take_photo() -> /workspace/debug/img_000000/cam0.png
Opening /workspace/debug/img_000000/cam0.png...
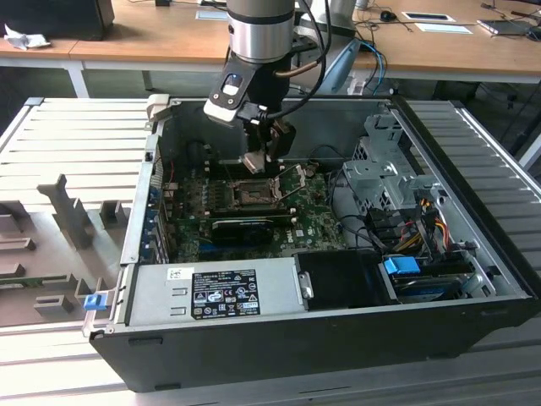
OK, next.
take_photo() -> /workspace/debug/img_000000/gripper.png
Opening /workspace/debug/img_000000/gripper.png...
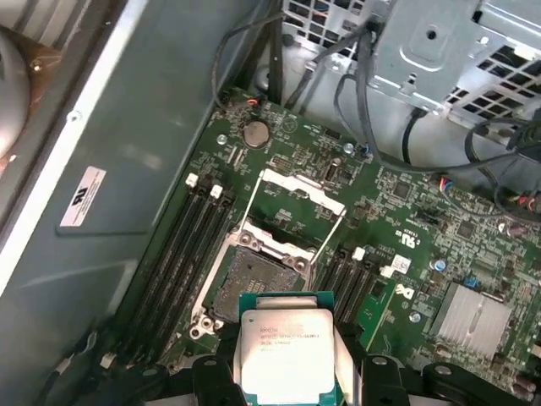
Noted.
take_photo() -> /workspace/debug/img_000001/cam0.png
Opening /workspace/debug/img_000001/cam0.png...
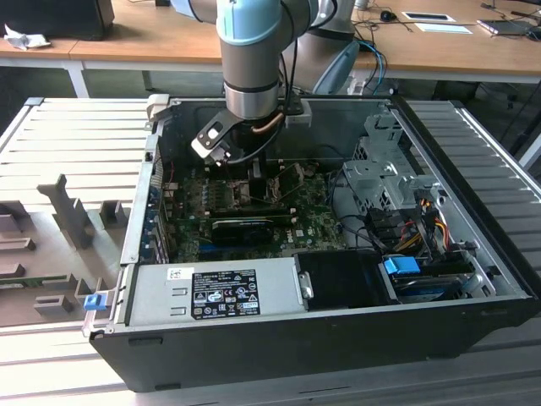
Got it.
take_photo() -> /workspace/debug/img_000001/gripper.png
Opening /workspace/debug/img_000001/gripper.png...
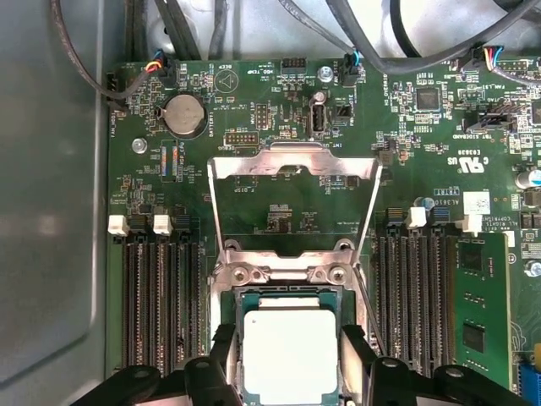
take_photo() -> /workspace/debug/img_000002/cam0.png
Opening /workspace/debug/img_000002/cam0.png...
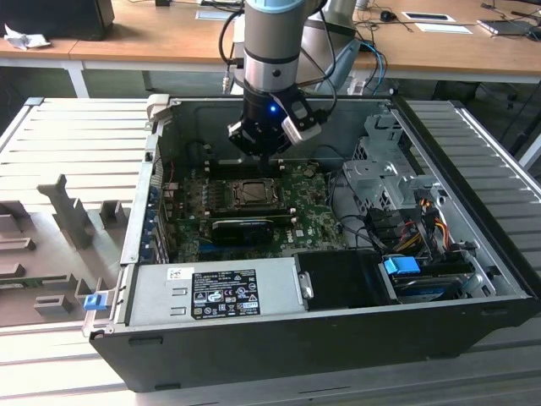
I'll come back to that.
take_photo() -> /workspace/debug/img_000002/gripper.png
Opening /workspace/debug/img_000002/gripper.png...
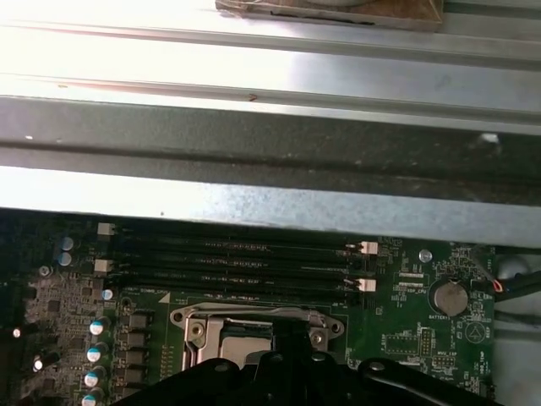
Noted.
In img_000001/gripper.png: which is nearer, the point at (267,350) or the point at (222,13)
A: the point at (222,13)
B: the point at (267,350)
B

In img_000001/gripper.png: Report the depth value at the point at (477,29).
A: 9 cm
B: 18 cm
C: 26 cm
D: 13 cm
B

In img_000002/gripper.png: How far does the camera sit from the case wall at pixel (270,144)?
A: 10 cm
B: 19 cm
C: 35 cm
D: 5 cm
D

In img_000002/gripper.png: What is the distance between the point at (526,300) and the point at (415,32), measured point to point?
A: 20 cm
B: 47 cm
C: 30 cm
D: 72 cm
A

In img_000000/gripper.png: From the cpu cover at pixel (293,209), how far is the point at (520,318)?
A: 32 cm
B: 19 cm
B

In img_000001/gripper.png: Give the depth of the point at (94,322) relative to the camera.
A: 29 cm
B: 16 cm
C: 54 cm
B

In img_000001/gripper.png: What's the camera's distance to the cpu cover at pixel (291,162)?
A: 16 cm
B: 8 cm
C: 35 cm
A

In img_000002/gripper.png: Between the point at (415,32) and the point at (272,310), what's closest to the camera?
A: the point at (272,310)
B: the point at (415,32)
A

